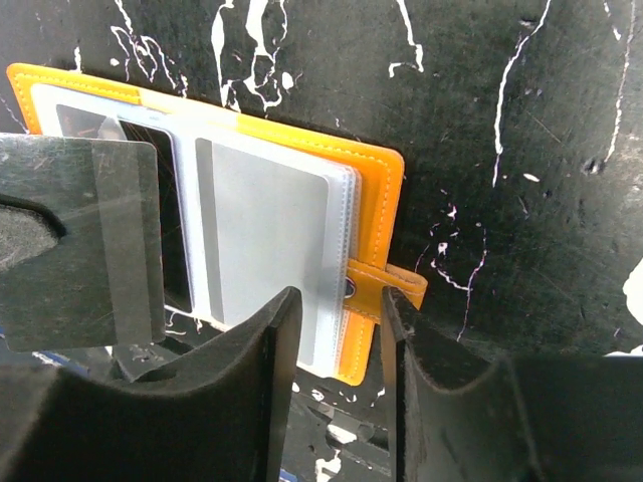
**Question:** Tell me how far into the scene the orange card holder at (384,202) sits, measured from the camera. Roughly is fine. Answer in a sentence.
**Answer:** Judging by eye, the orange card holder at (384,202) is 14 cm from the camera.

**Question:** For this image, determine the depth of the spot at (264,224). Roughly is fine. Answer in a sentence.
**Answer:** The spot at (264,224) is at a depth of 16 cm.

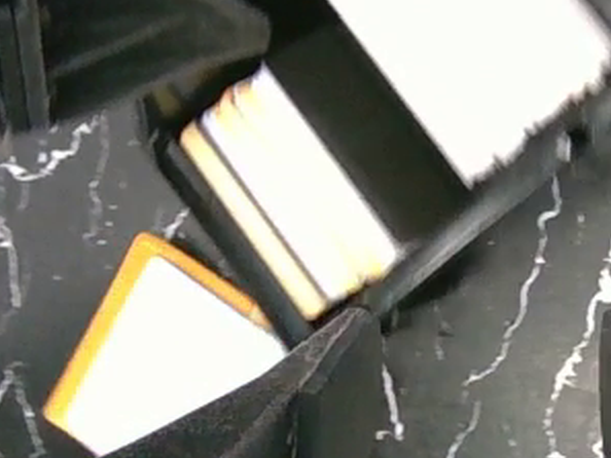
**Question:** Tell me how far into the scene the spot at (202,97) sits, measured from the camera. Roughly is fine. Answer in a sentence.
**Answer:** Judging by eye, the spot at (202,97) is 32 cm from the camera.

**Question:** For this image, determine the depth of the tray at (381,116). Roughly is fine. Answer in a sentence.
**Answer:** The tray at (381,116) is at a depth of 31 cm.

